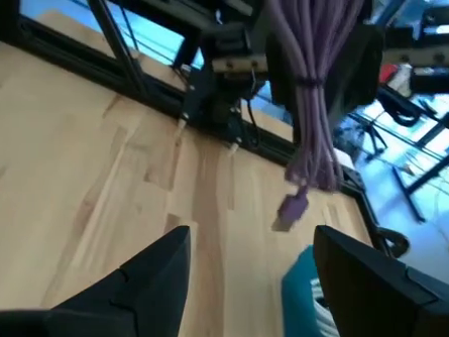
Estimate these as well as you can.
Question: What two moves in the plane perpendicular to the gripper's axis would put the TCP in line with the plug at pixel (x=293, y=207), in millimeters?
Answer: right: 31 mm and down: 31 mm

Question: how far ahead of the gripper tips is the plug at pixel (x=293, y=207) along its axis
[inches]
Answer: 3.6 in

